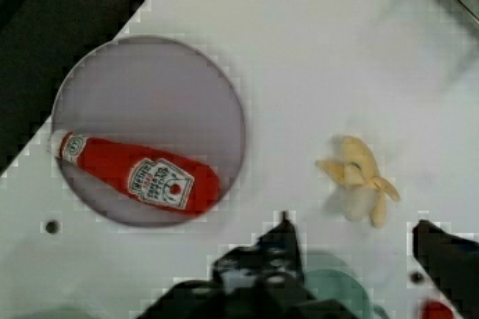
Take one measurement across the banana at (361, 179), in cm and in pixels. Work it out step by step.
True size ≈ 6.2 cm
Edges: (339, 195), (378, 169)
Size in pixels = √((378 − 339)² + (195 − 169)²) = 47 px
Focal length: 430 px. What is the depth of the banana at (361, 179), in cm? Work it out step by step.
Distance = focal length × true size ÷ size in pixels = 430 × 6.2 ÷ 47 = 56.7 cm
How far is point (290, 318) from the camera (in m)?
0.084
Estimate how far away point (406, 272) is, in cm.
57.2
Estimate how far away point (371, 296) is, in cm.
57.2
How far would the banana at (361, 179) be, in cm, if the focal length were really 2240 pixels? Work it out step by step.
Distance = focal length × true size ÷ size in pixels = 2240 × 6.2 ÷ 47 = 295.5 cm
